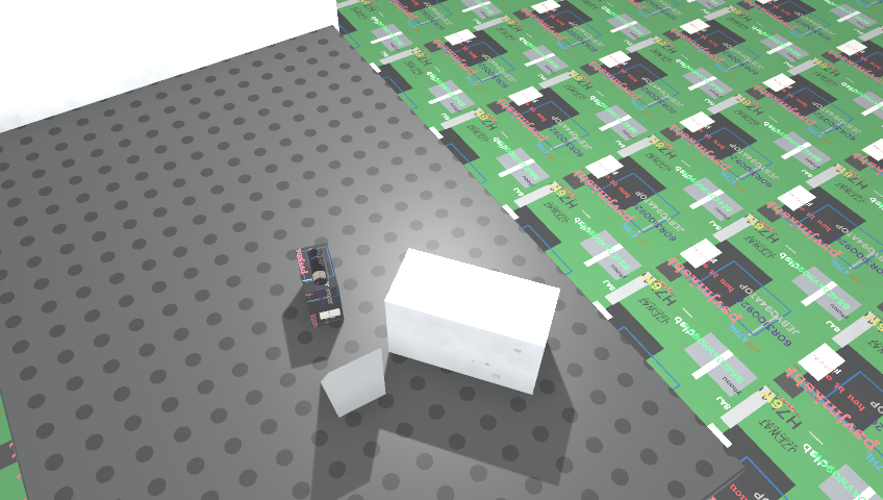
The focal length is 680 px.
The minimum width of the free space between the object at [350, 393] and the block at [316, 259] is 6.1 cm.
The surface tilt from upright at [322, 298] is 0°.
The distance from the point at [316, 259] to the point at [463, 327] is 21.6 cm.
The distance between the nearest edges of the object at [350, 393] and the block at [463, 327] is 2.8 cm.
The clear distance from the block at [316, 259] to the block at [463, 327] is 6.6 cm.
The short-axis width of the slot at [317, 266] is 1.9 cm.
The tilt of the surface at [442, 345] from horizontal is 90°.
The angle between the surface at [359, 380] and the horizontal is 90°.
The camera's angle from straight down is 39°.
